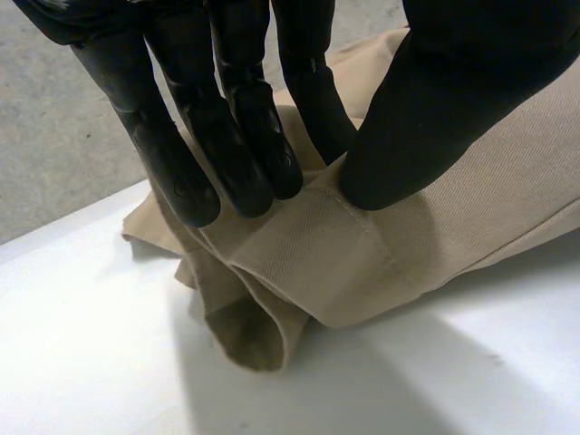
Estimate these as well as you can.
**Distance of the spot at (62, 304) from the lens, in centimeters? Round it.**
26 centimeters

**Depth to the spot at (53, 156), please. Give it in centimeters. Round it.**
56 centimeters

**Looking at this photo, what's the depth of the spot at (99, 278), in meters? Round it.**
0.28 meters

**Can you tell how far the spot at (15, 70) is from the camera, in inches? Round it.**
20 inches

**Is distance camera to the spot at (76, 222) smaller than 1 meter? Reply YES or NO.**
YES

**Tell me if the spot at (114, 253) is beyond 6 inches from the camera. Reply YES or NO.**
YES

